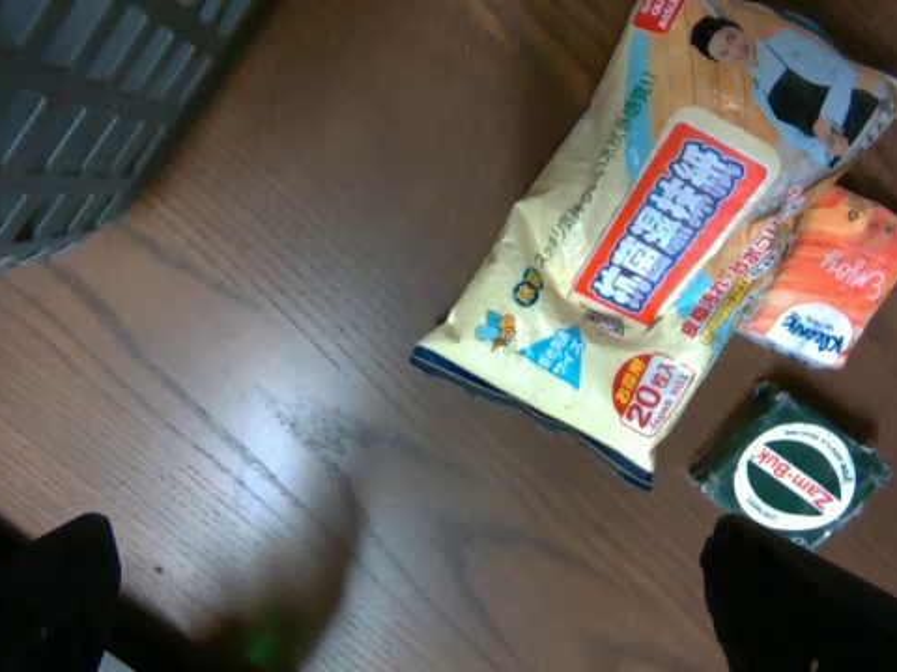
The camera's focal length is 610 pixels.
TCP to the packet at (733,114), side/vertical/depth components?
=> right by 0.132 m, up by 0.046 m, forward by 0.185 m
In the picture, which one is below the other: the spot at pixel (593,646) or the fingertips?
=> the spot at pixel (593,646)
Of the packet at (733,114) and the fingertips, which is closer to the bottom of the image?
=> the fingertips
